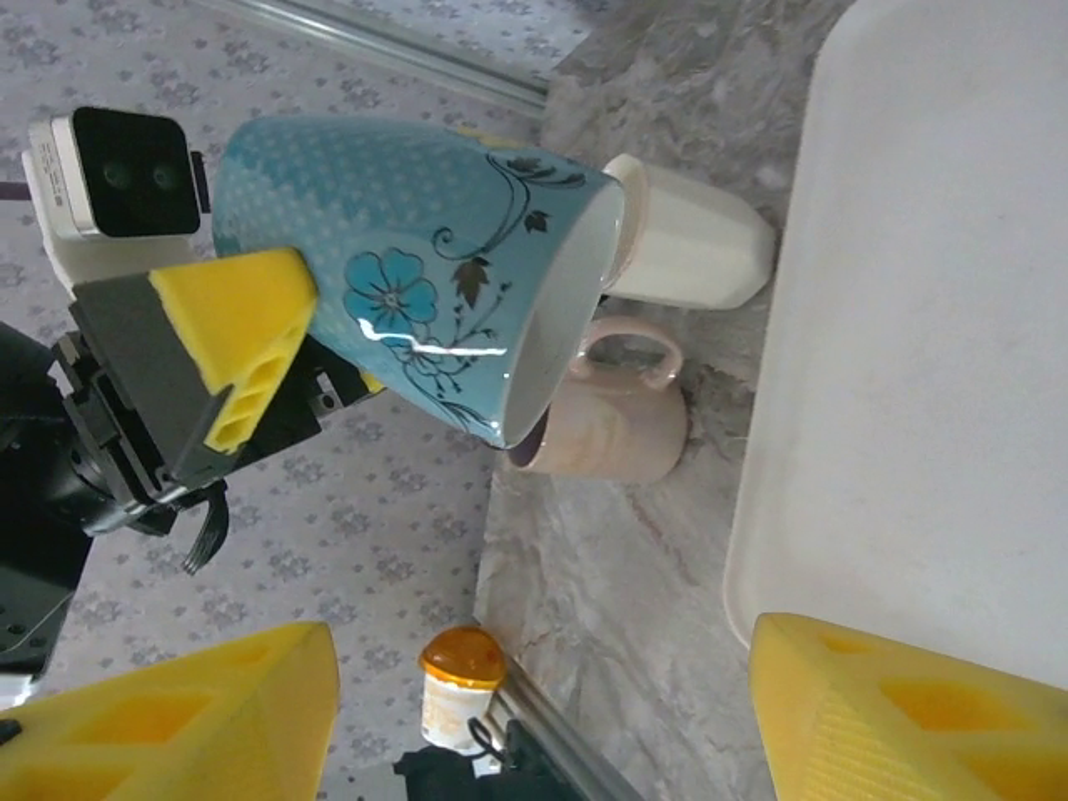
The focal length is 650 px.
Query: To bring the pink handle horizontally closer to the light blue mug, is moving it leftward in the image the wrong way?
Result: no
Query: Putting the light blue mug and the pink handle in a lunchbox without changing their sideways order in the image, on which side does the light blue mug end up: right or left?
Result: left
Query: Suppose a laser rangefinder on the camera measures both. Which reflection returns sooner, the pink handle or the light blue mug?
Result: the light blue mug
